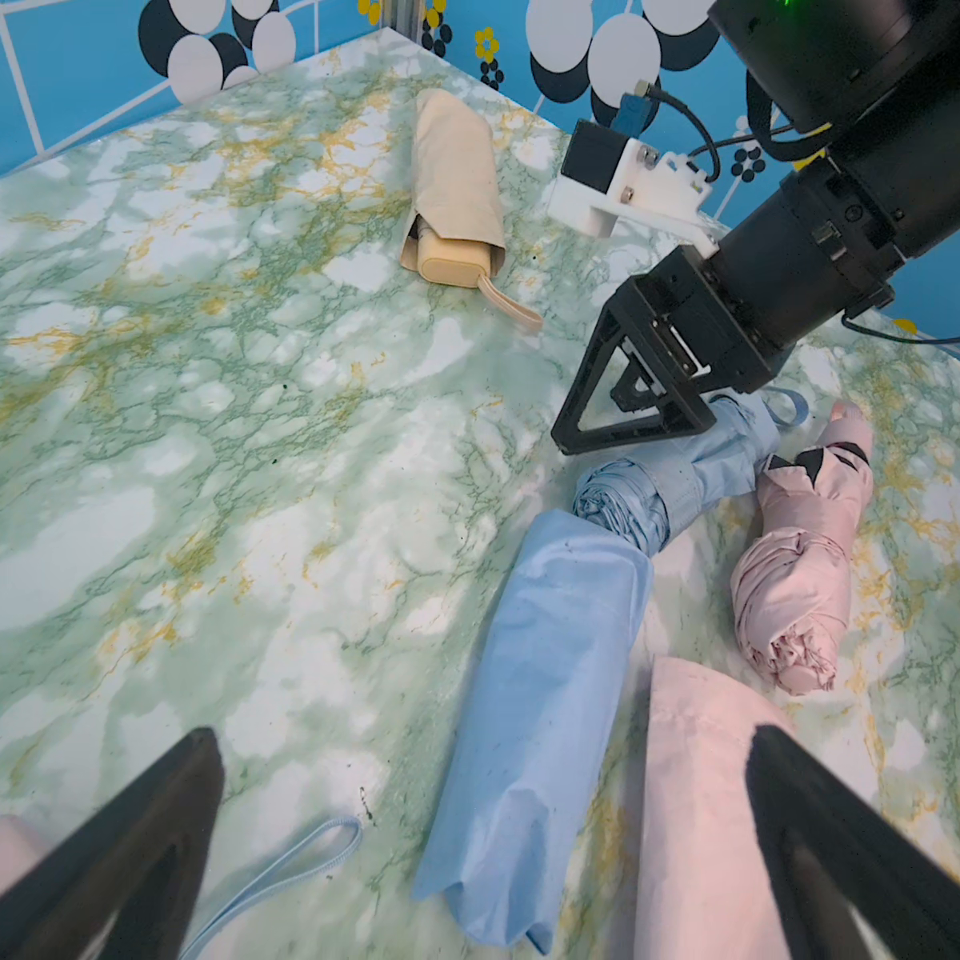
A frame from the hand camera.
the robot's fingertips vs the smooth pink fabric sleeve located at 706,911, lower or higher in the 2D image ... higher
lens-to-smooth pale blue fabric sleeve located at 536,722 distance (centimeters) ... 22.0
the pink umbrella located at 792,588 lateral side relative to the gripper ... right
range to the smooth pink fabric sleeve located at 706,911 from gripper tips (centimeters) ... 18.1
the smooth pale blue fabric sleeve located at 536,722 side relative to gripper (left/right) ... right
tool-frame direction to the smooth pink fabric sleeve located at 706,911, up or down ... down
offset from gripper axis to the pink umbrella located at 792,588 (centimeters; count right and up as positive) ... [15.8, -9.0]
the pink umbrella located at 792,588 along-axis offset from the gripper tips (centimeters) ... 14.7
